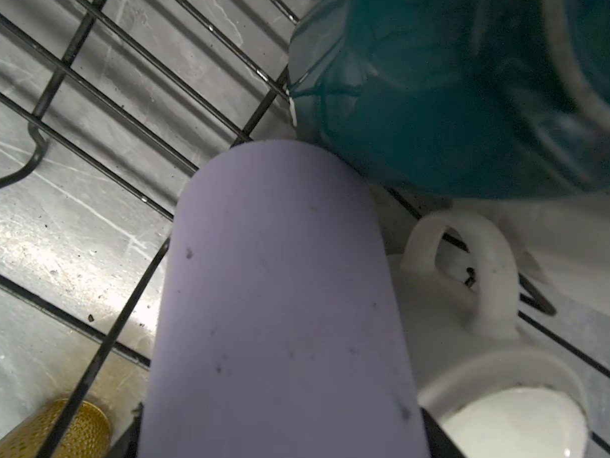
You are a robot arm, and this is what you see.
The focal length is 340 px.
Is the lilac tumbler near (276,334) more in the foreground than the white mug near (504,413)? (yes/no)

Yes

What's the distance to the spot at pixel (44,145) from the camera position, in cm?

15.7 centimeters

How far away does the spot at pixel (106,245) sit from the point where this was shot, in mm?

179 millimeters

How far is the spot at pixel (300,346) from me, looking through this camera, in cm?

6.9 centimeters

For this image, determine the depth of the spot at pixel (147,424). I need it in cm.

7.0 centimeters

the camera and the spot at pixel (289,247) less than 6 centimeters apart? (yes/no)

No

